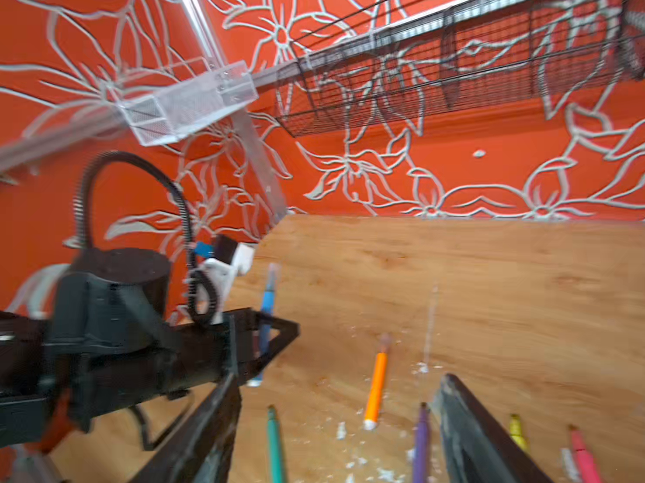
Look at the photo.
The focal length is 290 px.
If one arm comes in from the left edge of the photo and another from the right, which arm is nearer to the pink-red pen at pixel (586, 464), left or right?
Right.
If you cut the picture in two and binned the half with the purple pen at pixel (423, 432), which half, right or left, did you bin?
Right.
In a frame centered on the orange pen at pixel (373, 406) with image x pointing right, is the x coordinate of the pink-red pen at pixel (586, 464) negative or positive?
Positive.
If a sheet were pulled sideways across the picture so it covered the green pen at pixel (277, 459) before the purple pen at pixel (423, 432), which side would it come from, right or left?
Left.
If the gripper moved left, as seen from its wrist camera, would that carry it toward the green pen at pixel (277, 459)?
Yes.
